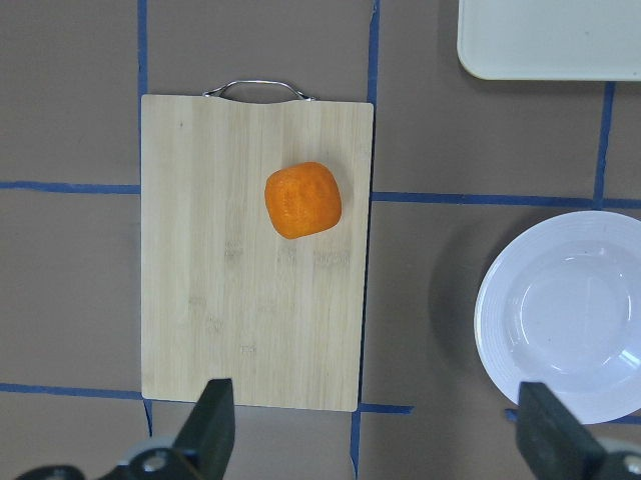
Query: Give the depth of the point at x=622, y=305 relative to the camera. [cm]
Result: 48.8 centimetres
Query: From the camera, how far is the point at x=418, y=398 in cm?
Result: 51.9 centimetres
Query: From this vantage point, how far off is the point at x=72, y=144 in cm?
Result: 49.8 centimetres
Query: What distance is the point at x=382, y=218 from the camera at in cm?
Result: 49.5 centimetres
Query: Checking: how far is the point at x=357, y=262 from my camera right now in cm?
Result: 49.1 centimetres
